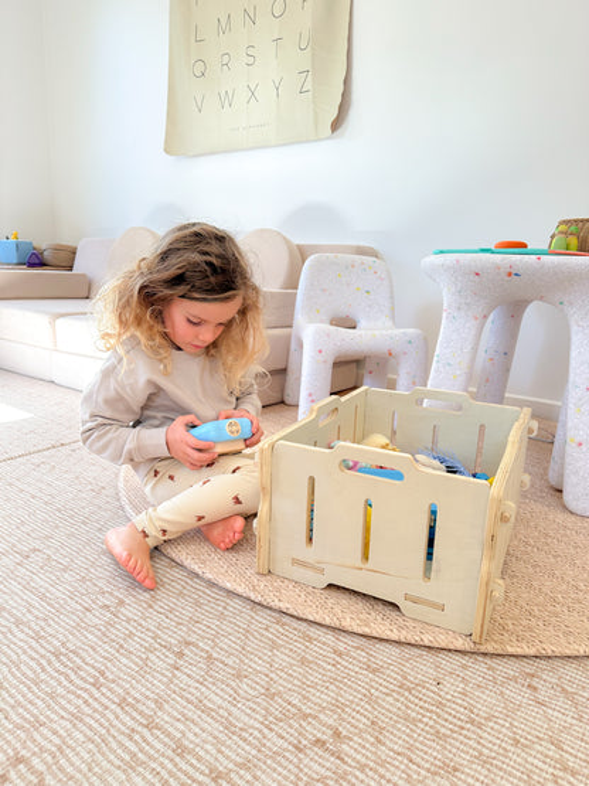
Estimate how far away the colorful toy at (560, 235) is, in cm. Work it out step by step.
Edges: (560, 223), (557, 251)
Physical size ≈ 6.6 cm
Apparent size = √((560 - 557)² + (251 - 223)²) = 28 px
Focal length ≈ 520 px
Distance = focal length · physical size / apparent size = 520 · 6.6 / 28 = 122.6 cm
